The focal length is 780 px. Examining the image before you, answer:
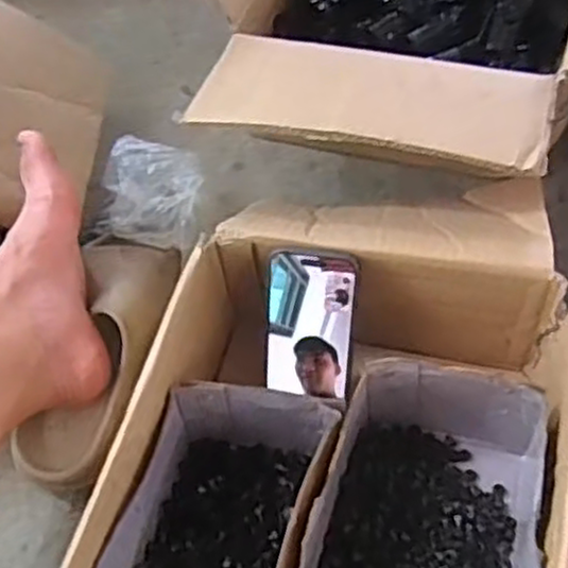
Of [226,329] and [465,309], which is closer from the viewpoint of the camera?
[465,309]

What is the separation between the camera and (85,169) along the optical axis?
2.595ft

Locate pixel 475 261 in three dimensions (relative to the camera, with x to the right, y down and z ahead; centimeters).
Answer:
(14.5, -1.7, 58.9)

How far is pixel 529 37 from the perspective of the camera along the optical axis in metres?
0.83

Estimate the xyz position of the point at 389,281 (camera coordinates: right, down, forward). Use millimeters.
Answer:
(83, -2, 616)

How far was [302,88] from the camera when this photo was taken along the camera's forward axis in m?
0.67

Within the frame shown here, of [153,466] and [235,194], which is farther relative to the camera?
[235,194]

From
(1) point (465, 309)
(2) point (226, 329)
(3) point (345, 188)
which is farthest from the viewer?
(3) point (345, 188)

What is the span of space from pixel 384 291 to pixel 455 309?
2.34 inches

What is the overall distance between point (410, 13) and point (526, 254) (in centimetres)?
38.5

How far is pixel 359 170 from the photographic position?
2.711 ft

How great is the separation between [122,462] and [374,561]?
0.656 feet

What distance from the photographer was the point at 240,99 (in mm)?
674

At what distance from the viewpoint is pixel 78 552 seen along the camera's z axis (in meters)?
0.49

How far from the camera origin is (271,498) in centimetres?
60.8

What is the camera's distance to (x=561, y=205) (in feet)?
2.61

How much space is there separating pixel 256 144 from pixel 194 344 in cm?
31.7

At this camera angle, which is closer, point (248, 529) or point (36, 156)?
point (248, 529)

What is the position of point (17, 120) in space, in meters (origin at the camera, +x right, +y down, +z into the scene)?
(-0.255, -0.156, 0.765)

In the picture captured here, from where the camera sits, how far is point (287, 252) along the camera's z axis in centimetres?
60.2

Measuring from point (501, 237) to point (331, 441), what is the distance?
209 mm

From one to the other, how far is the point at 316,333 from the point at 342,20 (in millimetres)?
423

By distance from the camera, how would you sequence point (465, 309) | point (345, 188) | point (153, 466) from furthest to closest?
1. point (345, 188)
2. point (465, 309)
3. point (153, 466)
